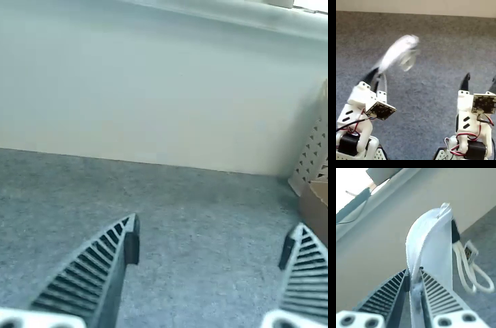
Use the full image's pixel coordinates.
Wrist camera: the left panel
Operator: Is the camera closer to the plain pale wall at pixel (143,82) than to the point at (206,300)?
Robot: nope
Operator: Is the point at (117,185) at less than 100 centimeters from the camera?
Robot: yep
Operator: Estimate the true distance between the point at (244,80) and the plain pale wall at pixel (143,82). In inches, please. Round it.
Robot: 6
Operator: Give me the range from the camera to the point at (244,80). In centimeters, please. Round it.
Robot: 49
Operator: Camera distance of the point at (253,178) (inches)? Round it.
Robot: 22
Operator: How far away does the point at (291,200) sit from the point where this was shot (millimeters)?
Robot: 528
